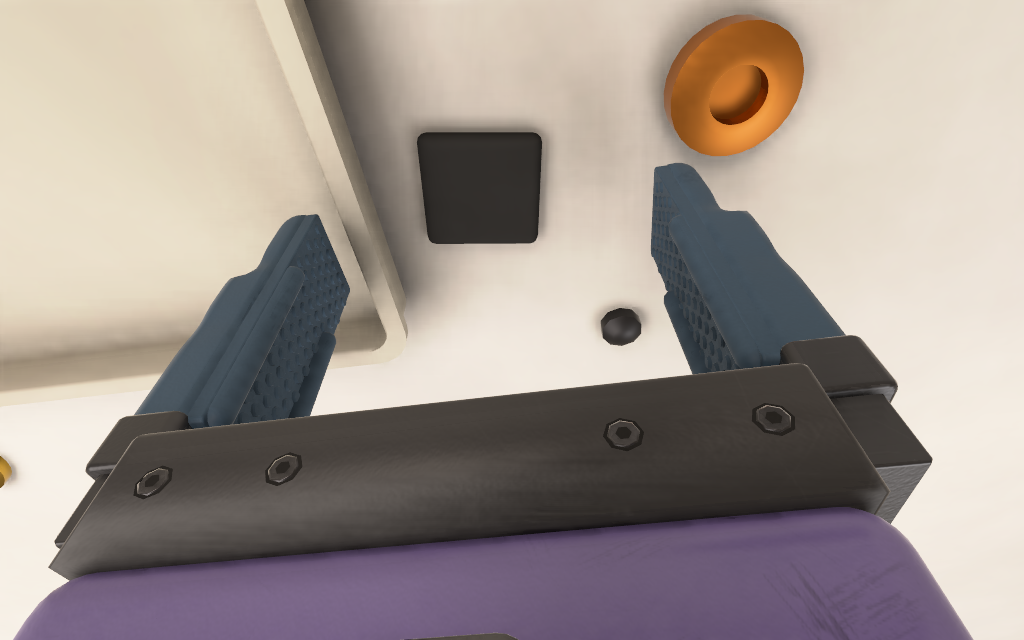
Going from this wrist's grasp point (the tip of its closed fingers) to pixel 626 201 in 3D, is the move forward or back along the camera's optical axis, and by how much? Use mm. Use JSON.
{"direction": "forward", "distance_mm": 20}

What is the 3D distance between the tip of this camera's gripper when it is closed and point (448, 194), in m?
0.02

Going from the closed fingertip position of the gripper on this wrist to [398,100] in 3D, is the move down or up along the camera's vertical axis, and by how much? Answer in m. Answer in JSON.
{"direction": "up", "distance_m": 0.038}

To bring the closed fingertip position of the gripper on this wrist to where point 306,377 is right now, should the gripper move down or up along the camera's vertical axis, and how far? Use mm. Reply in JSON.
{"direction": "down", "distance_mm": 40}

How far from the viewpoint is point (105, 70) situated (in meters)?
0.14

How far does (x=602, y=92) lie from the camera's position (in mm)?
148

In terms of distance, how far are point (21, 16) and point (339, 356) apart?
122 mm

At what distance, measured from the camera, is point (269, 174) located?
0.16 m

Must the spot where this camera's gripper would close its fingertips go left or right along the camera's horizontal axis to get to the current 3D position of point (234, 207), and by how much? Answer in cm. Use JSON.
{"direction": "left", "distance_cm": 8.4}

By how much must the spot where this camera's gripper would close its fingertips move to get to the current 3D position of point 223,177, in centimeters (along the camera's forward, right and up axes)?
(0.8, -8.4, 1.9)

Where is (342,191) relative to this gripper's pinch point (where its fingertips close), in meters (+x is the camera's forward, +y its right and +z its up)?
(-0.012, -0.040, 0.009)

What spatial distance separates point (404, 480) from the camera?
61 millimetres

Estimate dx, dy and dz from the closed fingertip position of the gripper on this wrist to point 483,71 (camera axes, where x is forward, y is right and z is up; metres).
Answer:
(-0.007, -0.002, 0.045)

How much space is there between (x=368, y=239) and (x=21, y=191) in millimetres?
115

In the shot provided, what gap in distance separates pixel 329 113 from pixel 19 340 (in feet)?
0.57

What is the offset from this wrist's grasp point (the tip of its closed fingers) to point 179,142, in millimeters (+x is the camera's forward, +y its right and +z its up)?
(0, -93, 27)

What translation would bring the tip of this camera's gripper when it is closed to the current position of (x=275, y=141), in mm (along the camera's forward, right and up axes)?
(1, -64, 27)

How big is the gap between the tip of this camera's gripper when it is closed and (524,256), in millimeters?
35

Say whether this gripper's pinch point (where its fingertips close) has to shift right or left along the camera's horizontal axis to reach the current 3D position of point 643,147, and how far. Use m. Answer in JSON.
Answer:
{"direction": "right", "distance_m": 0.048}

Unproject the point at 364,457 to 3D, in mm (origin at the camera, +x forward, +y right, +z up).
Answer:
(65, -19, -18)
